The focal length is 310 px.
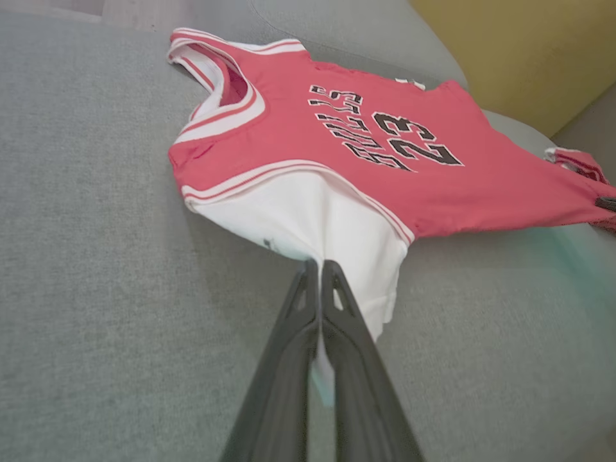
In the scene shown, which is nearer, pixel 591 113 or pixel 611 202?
pixel 611 202

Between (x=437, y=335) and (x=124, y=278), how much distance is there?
0.205 meters

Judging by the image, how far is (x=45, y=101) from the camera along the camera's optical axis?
21.6 cm

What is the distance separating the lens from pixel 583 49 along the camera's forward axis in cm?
63.6

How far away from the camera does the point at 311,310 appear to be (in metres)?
0.080

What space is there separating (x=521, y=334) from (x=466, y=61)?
80.0 cm

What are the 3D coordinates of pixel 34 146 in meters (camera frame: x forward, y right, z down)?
(0.193, -0.168, -0.052)

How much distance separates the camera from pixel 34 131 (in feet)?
0.654

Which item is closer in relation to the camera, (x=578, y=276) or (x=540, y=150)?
(x=578, y=276)

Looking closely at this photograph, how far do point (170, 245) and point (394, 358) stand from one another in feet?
0.512

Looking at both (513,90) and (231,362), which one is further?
(513,90)

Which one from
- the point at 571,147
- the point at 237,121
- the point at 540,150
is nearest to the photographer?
the point at 237,121

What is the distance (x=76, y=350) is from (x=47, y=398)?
0.071ft

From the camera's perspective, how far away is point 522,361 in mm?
240

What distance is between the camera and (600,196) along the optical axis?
12.24 inches

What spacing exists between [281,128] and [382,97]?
193 millimetres

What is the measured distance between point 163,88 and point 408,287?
0.255 meters

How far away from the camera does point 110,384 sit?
14.0 centimetres

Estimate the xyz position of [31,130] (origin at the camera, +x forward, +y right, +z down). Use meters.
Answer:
(0.199, -0.175, -0.064)

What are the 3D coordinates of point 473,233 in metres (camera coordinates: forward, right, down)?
(0.294, 0.158, 0.003)

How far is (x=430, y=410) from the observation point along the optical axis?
19.0 centimetres

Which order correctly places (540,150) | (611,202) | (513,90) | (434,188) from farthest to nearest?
(513,90) > (540,150) > (611,202) > (434,188)

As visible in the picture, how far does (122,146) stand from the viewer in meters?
0.214
